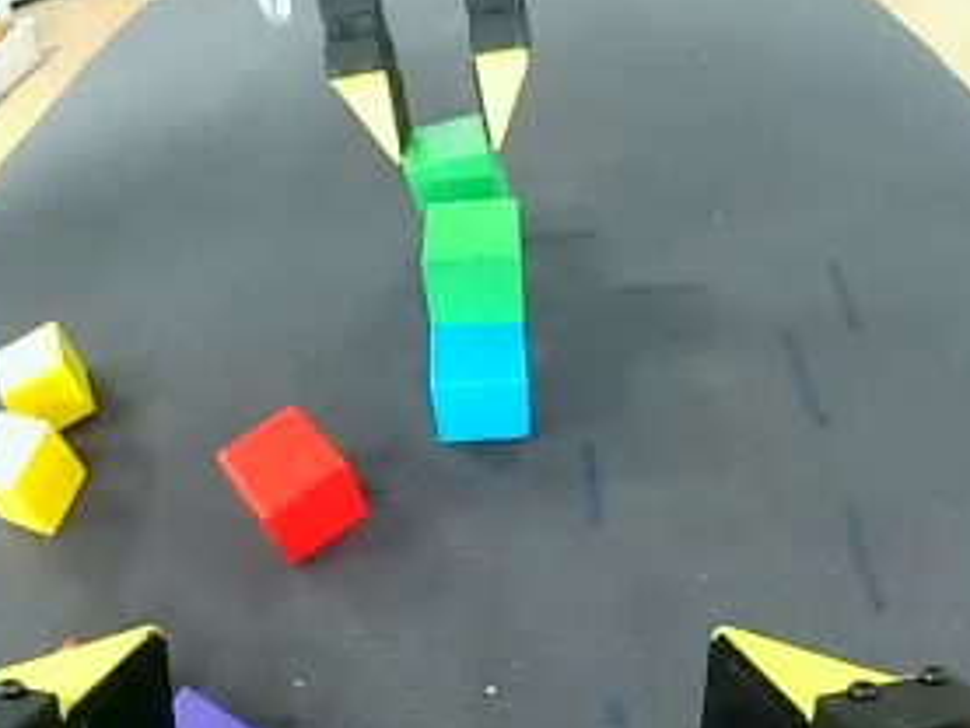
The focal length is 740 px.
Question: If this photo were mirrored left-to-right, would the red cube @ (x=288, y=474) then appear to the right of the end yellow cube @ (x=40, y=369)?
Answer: no

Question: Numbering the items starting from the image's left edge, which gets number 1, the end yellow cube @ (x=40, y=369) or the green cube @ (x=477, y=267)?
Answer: the end yellow cube

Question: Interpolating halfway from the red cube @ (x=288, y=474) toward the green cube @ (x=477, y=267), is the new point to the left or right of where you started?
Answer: right

